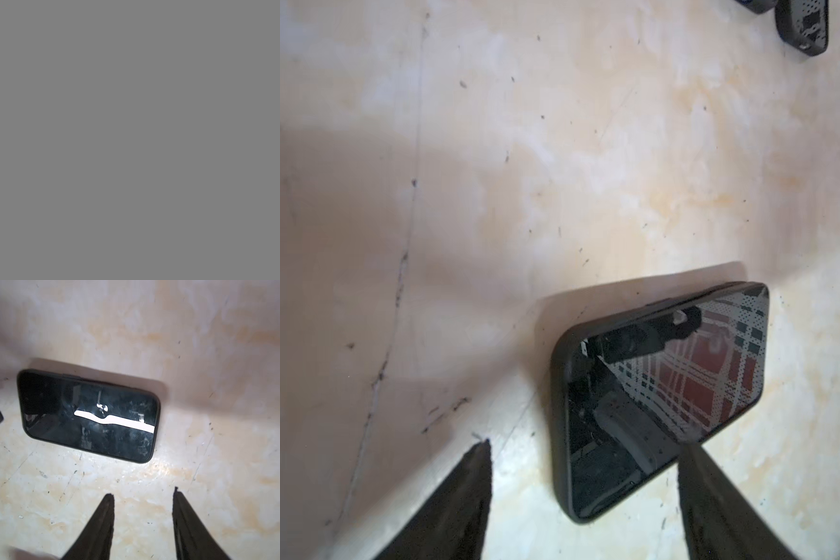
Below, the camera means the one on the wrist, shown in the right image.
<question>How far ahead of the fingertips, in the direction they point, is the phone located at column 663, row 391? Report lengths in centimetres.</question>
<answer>That'd be 4.8 cm.</answer>
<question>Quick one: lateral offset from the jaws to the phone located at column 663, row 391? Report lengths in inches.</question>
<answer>1.4 in to the right, more or less.</answer>
